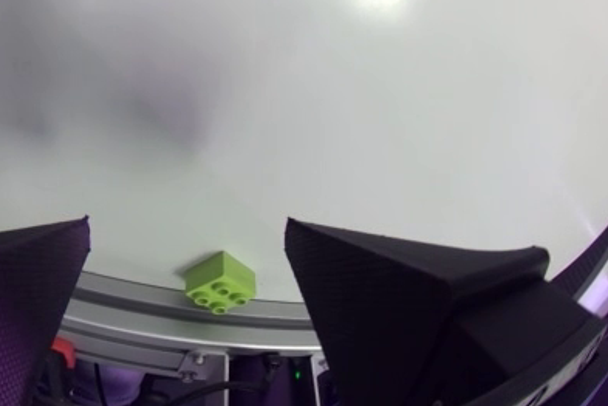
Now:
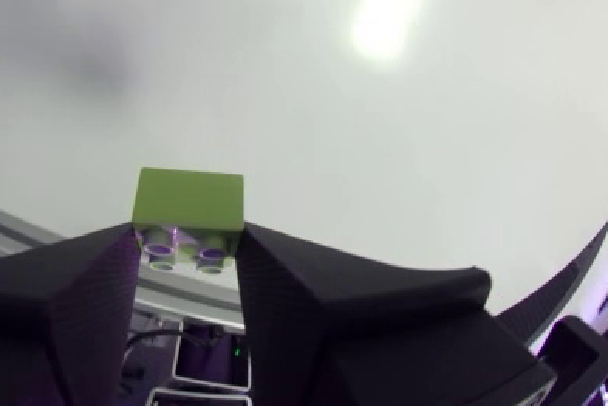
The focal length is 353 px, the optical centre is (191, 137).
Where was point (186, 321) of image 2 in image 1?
[232, 353]
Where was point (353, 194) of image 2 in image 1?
[433, 158]
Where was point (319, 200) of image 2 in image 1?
[392, 173]
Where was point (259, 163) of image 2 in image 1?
[312, 131]
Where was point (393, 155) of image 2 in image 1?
[478, 100]
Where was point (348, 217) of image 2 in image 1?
[427, 190]
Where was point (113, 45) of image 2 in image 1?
out of view
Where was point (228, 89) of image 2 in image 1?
[258, 23]
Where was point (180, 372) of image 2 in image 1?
out of view
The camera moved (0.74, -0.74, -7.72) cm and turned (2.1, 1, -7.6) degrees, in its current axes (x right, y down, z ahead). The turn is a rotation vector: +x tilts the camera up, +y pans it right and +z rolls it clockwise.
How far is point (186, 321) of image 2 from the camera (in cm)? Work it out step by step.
Match in image 1: (232, 353)
Lens distortion: too large to triangulate
Depth ~ 27.4 cm
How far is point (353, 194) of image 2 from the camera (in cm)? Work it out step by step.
Match in image 1: (433, 158)
Lens distortion: too large to triangulate
Depth ~ 24.0 cm
